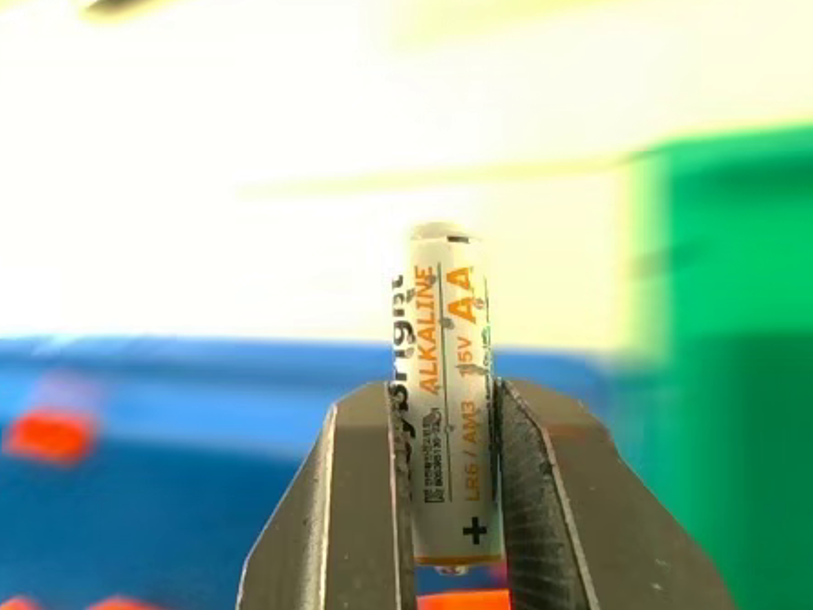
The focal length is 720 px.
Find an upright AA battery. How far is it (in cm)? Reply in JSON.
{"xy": [442, 310], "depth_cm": 9.4}
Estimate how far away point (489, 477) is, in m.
0.090
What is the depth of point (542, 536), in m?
0.069
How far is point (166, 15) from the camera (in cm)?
37.6
